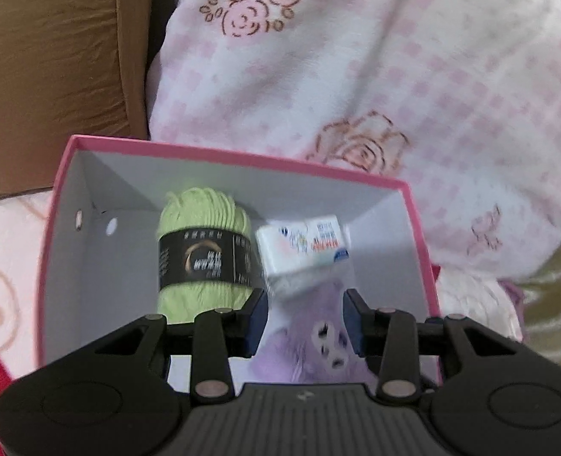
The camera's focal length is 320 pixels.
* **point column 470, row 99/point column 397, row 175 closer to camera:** point column 470, row 99
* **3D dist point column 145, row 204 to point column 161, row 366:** 22.5cm
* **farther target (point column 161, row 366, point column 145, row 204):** point column 145, row 204
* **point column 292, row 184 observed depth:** 26.7cm
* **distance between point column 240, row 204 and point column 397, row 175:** 15.6cm
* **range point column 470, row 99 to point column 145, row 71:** 29.8cm
